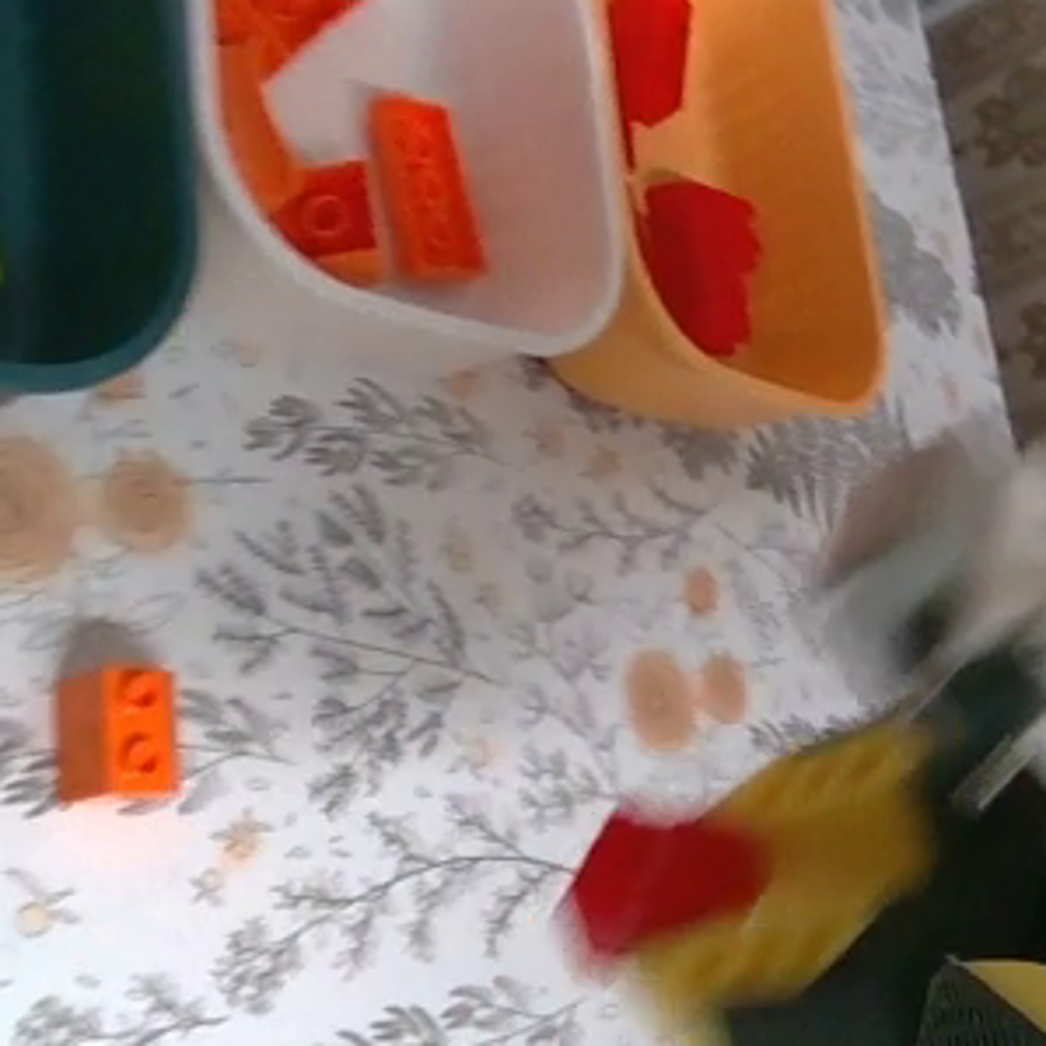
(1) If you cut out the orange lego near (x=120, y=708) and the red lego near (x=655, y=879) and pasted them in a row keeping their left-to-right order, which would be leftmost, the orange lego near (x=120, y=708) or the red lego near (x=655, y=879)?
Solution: The orange lego
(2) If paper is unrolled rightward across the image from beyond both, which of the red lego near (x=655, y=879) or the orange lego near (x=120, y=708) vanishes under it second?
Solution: The red lego
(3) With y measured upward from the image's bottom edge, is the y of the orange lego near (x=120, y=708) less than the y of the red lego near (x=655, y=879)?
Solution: No
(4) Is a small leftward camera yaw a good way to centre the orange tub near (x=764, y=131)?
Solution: No
